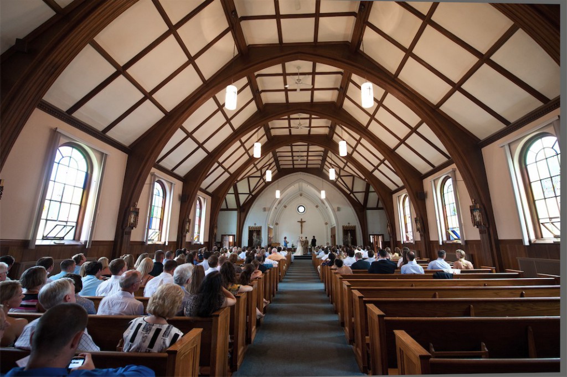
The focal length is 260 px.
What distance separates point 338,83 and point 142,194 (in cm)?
718

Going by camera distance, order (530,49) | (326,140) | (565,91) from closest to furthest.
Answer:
(565,91) → (530,49) → (326,140)

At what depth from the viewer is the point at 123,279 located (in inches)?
88.2

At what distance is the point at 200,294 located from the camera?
7.34 feet

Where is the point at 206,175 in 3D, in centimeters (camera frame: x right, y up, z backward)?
(-309, 51, -1052)

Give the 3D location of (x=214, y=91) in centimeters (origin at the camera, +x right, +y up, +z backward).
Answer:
(-192, 272, -728)

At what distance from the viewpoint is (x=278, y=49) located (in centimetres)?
730

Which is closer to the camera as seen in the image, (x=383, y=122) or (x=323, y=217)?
(x=383, y=122)

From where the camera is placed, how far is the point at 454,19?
15.7ft

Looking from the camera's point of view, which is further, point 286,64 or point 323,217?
point 323,217

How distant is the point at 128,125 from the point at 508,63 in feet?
27.0

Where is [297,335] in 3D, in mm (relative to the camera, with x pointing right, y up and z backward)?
(201, -2089, -3719)

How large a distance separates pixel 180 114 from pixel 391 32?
18.6 feet

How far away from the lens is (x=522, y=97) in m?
5.12

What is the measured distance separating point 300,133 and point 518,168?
340 inches

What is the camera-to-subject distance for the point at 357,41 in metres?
6.88

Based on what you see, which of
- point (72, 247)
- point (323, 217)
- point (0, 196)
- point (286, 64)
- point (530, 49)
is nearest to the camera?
point (0, 196)

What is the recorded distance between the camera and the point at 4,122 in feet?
12.1

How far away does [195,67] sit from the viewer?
21.6 feet

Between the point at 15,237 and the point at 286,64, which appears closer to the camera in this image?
the point at 15,237

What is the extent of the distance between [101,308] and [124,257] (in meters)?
2.49

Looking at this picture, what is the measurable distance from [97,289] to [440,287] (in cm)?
422

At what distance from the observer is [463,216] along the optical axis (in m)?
7.77
